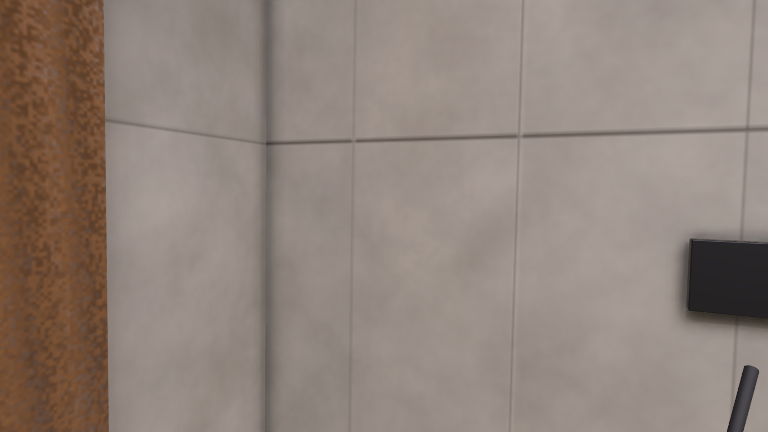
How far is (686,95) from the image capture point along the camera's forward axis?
0.690 metres

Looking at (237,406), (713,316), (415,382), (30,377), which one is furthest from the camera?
(237,406)

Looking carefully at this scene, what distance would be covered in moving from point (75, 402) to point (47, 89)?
36.1 centimetres

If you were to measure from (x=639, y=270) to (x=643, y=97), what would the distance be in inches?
9.93

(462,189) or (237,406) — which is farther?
(237,406)

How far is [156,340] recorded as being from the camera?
2.515 ft

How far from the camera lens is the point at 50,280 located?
0.548m

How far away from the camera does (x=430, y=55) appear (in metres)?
0.843

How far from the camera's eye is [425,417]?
87.3 cm

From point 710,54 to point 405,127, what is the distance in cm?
45.8

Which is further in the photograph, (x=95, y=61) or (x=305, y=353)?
(x=305, y=353)

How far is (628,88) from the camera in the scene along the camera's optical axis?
0.719m

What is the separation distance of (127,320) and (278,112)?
0.473 meters

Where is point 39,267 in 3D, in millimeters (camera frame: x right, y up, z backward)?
(-377, -56, -537)

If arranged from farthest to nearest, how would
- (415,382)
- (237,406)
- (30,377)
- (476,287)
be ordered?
(237,406) → (415,382) → (476,287) → (30,377)

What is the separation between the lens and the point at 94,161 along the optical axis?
59.0cm

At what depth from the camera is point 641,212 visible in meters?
0.719

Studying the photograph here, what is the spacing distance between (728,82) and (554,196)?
272 millimetres

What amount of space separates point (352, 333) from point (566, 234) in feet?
1.401

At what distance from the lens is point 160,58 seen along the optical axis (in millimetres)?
754

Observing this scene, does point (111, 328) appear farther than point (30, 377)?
Yes

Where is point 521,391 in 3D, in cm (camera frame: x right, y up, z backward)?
(22.4, -28.6, -80.1)

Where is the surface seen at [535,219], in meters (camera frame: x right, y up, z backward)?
(0.241, -0.006, -0.781)
